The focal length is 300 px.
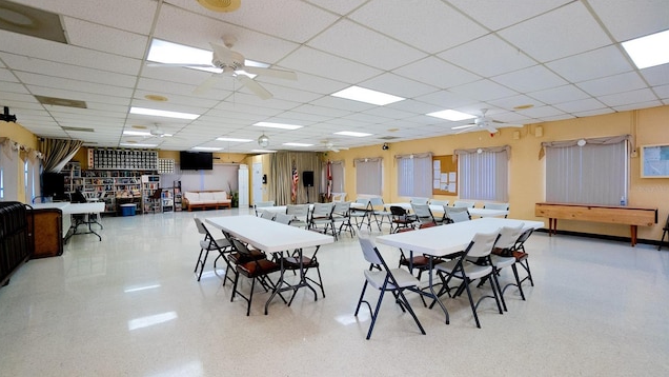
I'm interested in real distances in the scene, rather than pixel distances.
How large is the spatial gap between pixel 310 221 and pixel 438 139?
4.97 metres

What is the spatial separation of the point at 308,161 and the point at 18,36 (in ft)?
35.8

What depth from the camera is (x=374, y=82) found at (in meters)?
3.90

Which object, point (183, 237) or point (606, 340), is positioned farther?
point (183, 237)

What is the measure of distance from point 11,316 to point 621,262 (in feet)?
24.8

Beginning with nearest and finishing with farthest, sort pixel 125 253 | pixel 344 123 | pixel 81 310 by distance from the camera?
pixel 81 310 < pixel 125 253 < pixel 344 123

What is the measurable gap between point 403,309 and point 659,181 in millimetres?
5833

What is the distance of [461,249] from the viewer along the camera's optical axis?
2742 mm

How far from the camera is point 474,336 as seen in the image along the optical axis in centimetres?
251

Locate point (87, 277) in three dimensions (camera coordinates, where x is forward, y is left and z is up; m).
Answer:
(4.03, 3.28, -1.18)

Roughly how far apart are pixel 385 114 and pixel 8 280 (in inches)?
235

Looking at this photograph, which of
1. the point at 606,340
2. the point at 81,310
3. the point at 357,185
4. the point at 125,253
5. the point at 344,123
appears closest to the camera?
the point at 606,340

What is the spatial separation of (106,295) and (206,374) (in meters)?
2.18

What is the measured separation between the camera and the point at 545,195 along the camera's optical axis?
6.89 meters

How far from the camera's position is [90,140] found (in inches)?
352

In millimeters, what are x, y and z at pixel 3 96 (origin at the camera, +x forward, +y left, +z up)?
(4234, 4625, 1288)

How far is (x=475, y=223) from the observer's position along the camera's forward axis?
4030 millimetres

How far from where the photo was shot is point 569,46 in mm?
2912

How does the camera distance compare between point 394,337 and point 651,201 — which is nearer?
point 394,337

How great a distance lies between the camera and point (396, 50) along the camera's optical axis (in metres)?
2.94

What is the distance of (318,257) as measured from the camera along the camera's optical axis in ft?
16.2

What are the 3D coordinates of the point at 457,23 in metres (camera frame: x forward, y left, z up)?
(2.45, -0.99, 1.32)
